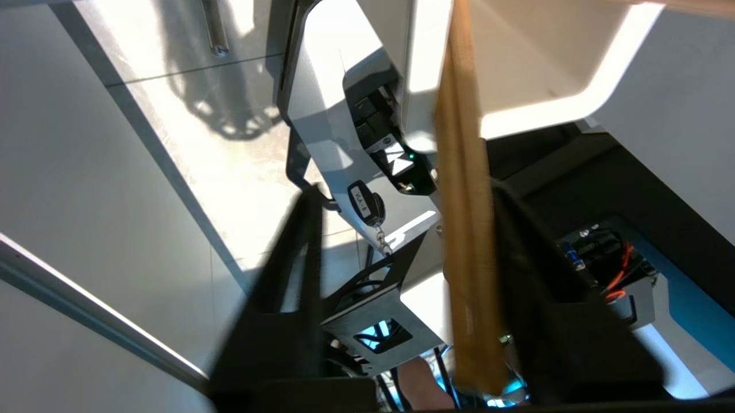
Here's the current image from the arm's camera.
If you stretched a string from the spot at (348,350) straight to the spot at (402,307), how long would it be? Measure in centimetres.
About 9.7 centimetres, straight-line.

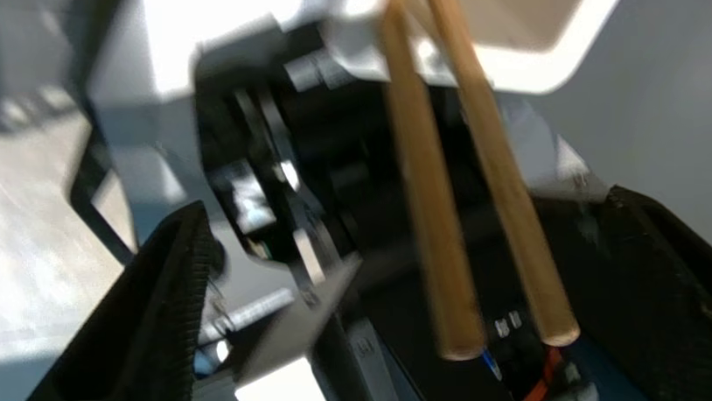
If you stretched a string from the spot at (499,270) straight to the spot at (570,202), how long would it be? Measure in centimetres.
About 8.1 centimetres, straight-line.

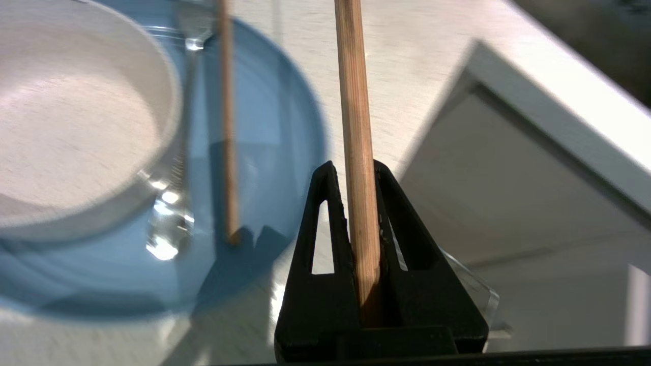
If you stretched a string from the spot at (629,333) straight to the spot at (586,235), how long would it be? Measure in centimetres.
About 20.4 centimetres, straight-line.

